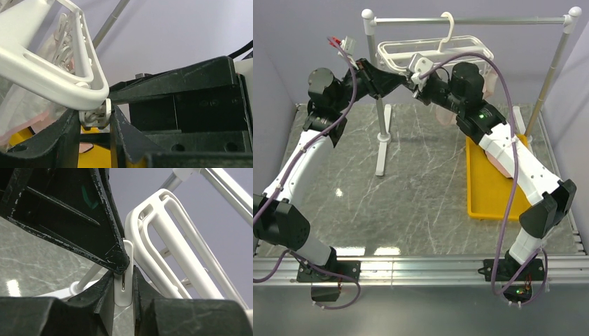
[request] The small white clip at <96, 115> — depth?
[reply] 146 mm.
